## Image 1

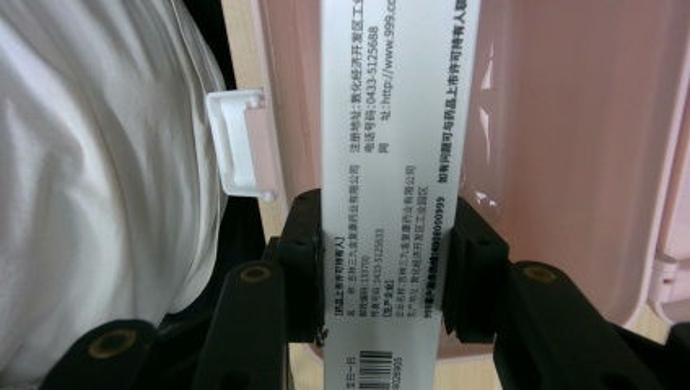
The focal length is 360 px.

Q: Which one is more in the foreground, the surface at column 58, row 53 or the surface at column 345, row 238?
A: The surface at column 345, row 238.
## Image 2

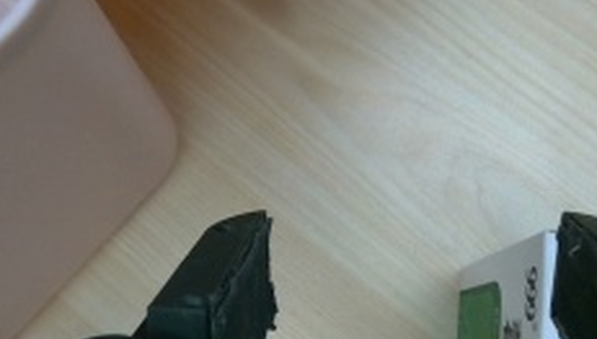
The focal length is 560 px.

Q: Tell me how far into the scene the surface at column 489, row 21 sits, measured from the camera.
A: 25.9 cm.
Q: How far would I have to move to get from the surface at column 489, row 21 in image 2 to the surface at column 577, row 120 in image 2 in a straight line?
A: 6.1 cm.
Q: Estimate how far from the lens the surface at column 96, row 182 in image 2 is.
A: 19.6 cm.
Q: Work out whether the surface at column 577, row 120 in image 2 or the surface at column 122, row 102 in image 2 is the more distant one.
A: The surface at column 577, row 120 in image 2.
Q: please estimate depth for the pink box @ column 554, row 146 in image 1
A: 20.4 cm.
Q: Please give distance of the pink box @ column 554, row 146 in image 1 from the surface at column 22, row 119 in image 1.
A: 29.8 cm.
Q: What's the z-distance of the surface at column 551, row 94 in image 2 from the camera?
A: 24.7 cm.
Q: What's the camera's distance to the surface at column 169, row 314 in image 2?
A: 7.0 cm.
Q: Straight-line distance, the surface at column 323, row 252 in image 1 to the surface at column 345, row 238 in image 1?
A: 0.6 cm.
